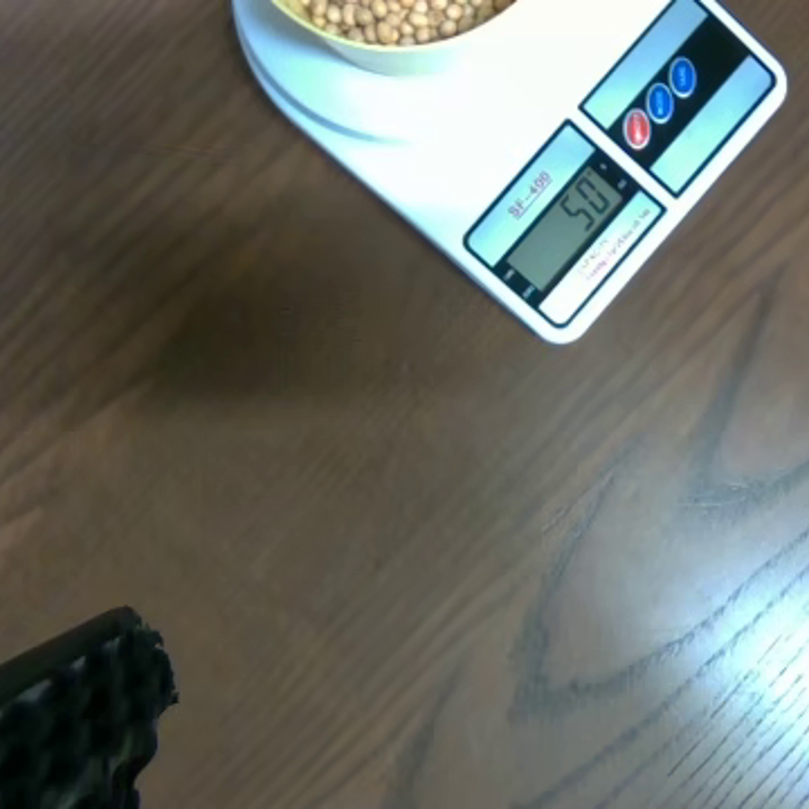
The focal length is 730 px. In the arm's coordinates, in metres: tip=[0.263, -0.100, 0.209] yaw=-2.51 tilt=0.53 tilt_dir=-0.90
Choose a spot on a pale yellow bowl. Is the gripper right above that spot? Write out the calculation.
Pale yellow bowl: at (398, 59)
Where the gripper would land: (518, 522)
Offset right in the picture ≈ -0.043 m
Offset up in the picture ≈ 0.163 m
Picture right, in the arm's axes = (cos(yaw), sin(yaw)) = (cos(-2.51), sin(-2.51)) = (-0.807, -0.590)
Picture up, in the arm's axes = (-sin(yaw), cos(yaw)) = (0.590, -0.807)
Move = offset right × picture right + offset up × picture up = -0.043 × (-0.807, -0.590) + 0.163 × (0.590, -0.807) = (0.131, -0.106) m
Goal = tip + move = (0.263, -0.100) + (0.131, -0.106) = (0.394, -0.206) m
Length of the move = √(0.131² + (-0.106)²) = 0.169 m
Lined up (within 0.02 m)? 0.169 ≥ 0.02, so no
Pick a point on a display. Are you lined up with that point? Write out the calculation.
Display: at (587, 203)
Where the gripper would land: (518, 522)
Offset right in the picture ≈ 0.026 m
Offset up in the picture ≈ 0.131 m
Picture right, in the arm's axes = (cos(yaw), sin(yaw)) = (cos(-2.51), sin(-2.51)) = (-0.807, -0.590)
Picture up, in the arm's axes = (-sin(yaw), cos(yaw)) = (0.590, -0.807)
Move = offset right × picture right + offset up × picture up = 0.026 × (-0.807, -0.590) + 0.131 × (0.590, -0.807) = (0.056, -0.121) m
Goal = tip + move = (0.263, -0.100) + (0.056, -0.121) = (0.319, -0.221) m
Length of the move = √(0.056² + (-0.121)²) = 0.133 m
Lined up (within 0.02 m)? 0.133 ≥ 0.02, so no
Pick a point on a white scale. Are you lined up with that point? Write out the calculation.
White scale: at (547, 149)
Where the gripper would land: (518, 522)
Offset right in the picture ≈ 0.009 m
Offset up in the picture ≈ 0.152 m
Picture right, in the arm's axes = (cos(yaw), sin(yaw)) = (cos(-2.51), sin(-2.51)) = (-0.807, -0.590)
Picture up, in the arm's axes = (-sin(yaw), cos(yaw)) = (0.590, -0.807)
Move = offset right × picture right + offset up × picture up = 0.009 × (-0.807, -0.590) + 0.152 × (0.590, -0.807) = (0.082, -0.128) m
Goal = tip + move = (0.263, -0.100) + (0.082, -0.128) = (0.345, -0.228) m
Length of the move = √(0.082² + (-0.128)²) = 0.152 m
Lined up (within 0.02 m)? 0.152 ≥ 0.02, so no
